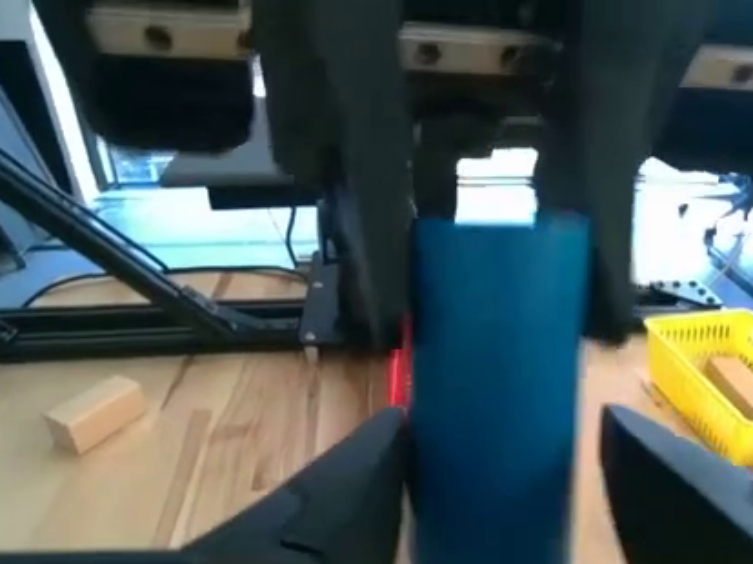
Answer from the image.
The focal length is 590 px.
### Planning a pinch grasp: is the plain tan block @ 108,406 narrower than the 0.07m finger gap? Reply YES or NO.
YES

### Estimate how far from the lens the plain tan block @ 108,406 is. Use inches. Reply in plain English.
The range from the camera to the plain tan block @ 108,406 is 17.7in.

